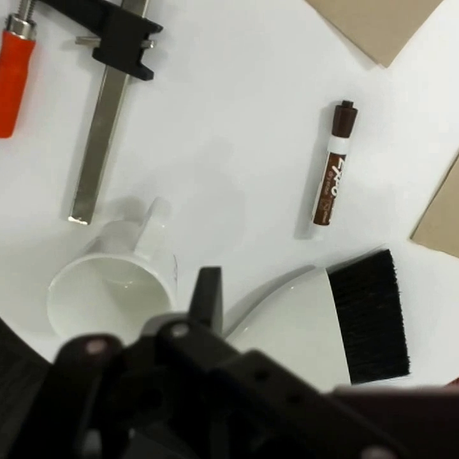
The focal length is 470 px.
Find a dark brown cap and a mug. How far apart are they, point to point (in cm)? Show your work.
Dark brown cap: pixel (344, 112), depth ≈ 37.2 cm
Mug: pixel (111, 289), depth ≈ 39.5 cm
Offset in the image plane ≈ 24.0 cm
Depth offset = 39.5 − 37.2 = 2.3 cm
Straight-line distance = √(offset in the image plane² + depth offset²) = √(24.0² + 2.3²) = 24.1 cm
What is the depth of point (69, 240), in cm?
41.1
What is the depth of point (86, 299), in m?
0.365
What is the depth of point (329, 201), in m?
0.395
